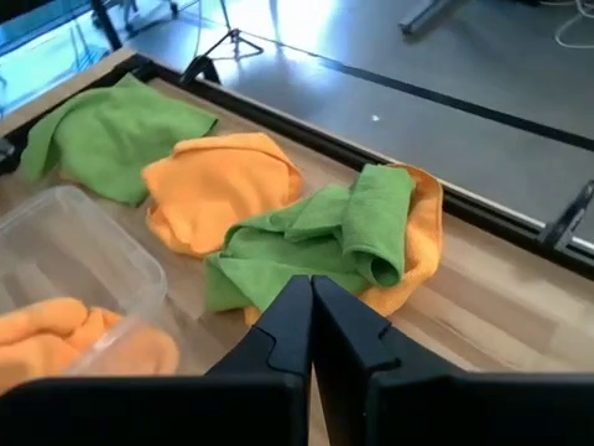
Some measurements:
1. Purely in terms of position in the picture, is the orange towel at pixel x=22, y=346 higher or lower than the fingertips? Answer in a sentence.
In the picture, the orange towel at pixel x=22, y=346 appears lower than the fingertips.
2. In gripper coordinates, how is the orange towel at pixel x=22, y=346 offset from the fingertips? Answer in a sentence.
The arm brings its fingertips to the orange towel at pixel x=22, y=346 by translating the gripper 0.223 meters left, 0.159 meters down and 0.180 meters forward.
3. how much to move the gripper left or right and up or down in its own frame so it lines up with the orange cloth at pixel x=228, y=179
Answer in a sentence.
The in-plane displacement from the gripper axis to the orange cloth at pixel x=228, y=179 amounts to 0.070 meters left and 0.068 meters down.
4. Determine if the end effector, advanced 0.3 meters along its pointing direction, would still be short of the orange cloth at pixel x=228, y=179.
yep
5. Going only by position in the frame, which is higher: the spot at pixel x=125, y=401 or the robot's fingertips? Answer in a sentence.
In the frame, the robot's fingertips appear higher than the spot at pixel x=125, y=401.
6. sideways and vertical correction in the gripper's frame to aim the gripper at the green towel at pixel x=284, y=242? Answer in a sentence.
In the gripper's frame, pointing the fingers straight at the green towel at pixel x=284, y=242 calls for a shift of 0.003 meters left and 0.110 meters down.
